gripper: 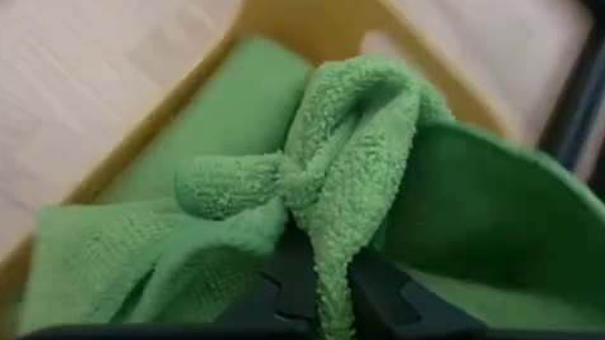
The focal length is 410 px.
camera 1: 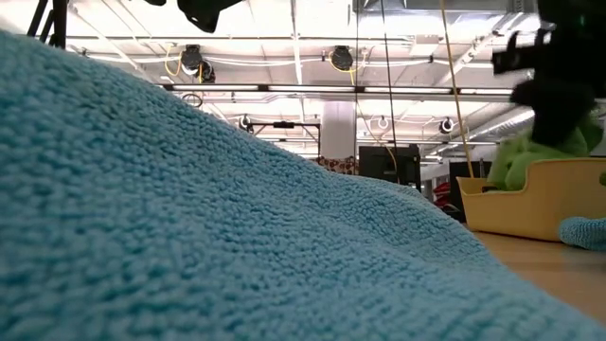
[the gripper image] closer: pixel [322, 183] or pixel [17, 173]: Pixel [322, 183].
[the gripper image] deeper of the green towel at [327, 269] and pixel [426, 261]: Pixel [426, 261].
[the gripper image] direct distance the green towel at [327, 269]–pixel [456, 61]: 253 millimetres.
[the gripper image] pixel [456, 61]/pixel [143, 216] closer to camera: Pixel [143, 216].
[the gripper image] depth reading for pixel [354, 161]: 95 millimetres.
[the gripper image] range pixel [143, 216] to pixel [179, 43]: 126 millimetres.
